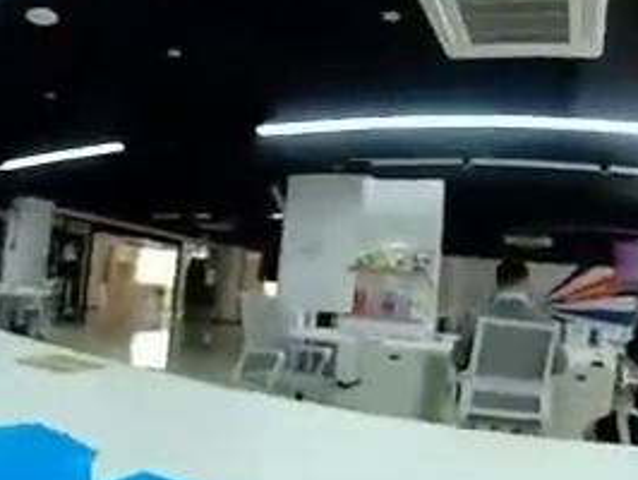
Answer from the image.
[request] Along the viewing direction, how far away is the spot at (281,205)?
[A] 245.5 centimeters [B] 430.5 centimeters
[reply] B
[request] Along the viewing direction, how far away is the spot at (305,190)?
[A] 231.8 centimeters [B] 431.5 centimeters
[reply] B
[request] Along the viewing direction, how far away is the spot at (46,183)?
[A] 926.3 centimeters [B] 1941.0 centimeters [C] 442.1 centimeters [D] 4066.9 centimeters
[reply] C
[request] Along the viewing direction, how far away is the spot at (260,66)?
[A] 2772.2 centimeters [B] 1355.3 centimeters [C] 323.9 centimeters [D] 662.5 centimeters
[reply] C
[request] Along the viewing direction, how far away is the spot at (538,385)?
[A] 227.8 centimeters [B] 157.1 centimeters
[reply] A
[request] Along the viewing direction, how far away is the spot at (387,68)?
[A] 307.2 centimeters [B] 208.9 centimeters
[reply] A
